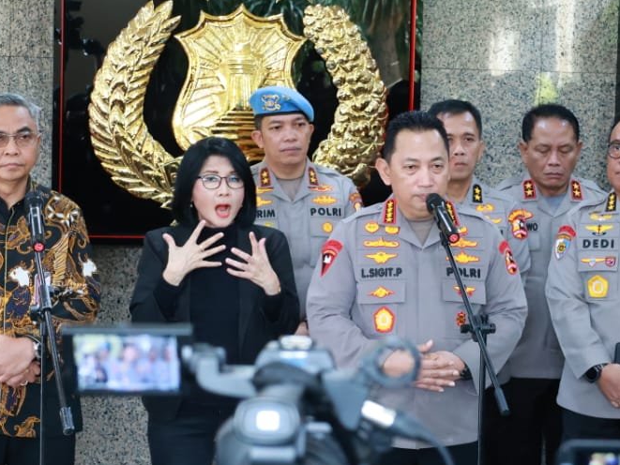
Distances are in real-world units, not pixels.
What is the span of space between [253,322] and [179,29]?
1.34 m

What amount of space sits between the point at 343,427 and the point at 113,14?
3048 millimetres

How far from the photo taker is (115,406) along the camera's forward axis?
15.8 ft

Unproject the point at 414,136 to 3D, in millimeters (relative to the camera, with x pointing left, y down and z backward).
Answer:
(-291, -269, -3807)

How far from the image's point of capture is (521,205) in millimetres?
4610

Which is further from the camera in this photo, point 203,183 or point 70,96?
point 70,96

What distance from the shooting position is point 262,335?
3790 millimetres

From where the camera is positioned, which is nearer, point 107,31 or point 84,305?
point 84,305

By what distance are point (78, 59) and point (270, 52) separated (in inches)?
25.6

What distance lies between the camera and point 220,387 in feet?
6.06

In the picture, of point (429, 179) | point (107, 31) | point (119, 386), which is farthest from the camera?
point (107, 31)

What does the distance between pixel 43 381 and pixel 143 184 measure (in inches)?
41.2

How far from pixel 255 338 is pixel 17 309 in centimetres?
71

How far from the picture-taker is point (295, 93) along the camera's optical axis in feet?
14.7

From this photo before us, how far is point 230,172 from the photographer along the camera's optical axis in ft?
12.7

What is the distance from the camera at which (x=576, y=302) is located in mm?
4099

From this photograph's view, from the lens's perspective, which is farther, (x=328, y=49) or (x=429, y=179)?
(x=328, y=49)

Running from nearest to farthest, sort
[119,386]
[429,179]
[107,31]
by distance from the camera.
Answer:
[119,386], [429,179], [107,31]

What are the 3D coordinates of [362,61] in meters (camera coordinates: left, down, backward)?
(-0.18, -0.59, -4.73)

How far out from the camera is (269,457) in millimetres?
1628

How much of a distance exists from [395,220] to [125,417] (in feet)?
4.81

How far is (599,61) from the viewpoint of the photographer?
490cm

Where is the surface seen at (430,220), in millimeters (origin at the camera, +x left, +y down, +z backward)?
(-345, -34, -3904)
